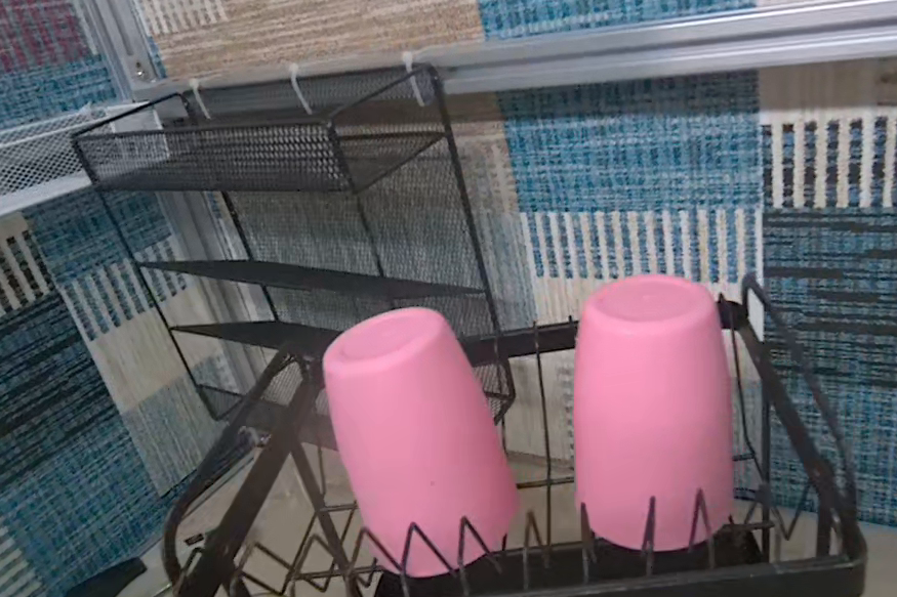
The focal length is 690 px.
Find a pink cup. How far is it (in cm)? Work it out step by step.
Location: (421, 452)
Edge pixels: (345, 466), (492, 417)
Size in pixels = sqrt((492 - 345)^2 + (466 - 417)^2) = 155 px
Actual size: about 7.3 cm
Depth = focal length * actual size / size in pixels = 690 * 7.3 / 155 = 32.5 cm
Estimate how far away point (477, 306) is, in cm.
67.2
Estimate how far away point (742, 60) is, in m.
0.418
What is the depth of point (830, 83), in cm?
47.1
